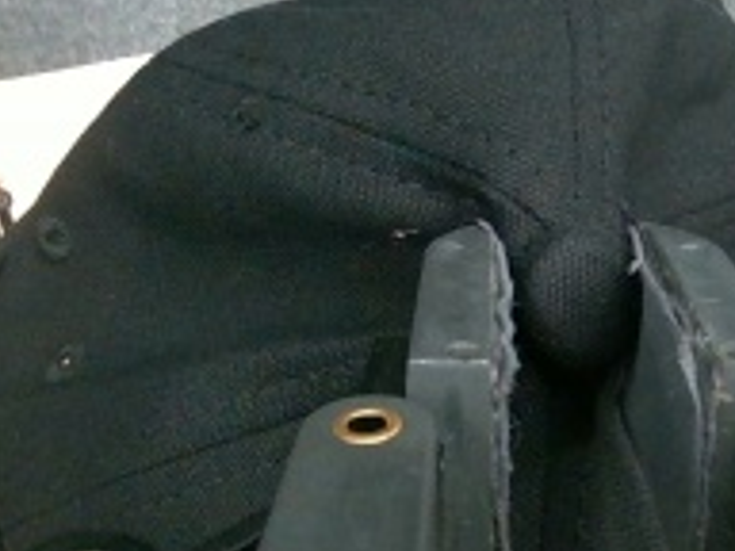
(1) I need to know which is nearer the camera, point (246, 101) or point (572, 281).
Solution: point (572, 281)
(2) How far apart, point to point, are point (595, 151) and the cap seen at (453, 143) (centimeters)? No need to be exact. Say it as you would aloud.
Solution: two centimetres
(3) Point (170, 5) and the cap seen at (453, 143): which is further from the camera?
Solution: point (170, 5)
